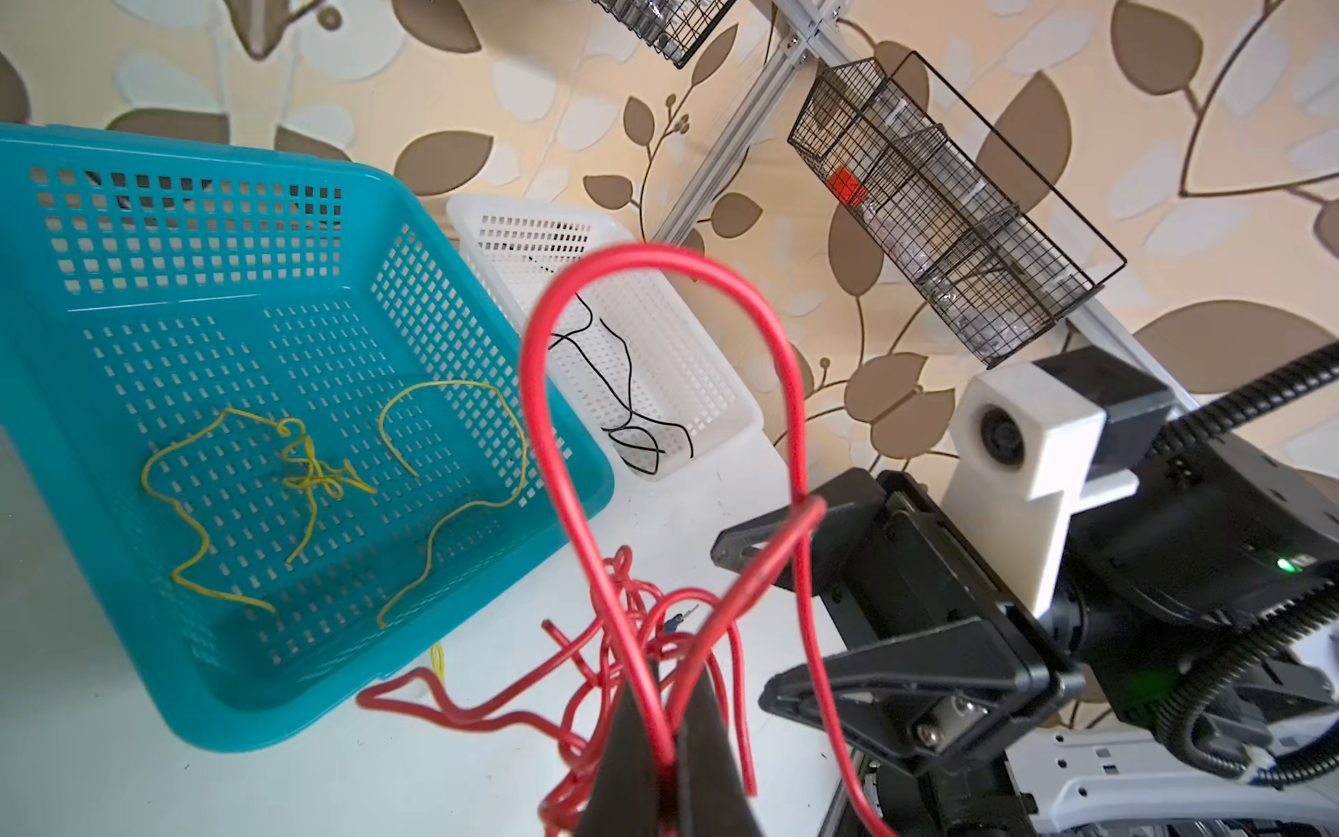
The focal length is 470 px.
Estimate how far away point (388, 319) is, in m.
0.44
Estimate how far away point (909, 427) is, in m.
0.70
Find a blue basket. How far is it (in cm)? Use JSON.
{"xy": [216, 277], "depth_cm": 36.2}
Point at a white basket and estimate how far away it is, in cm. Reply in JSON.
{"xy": [523, 239], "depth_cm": 54.5}
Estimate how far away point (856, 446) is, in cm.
75.5
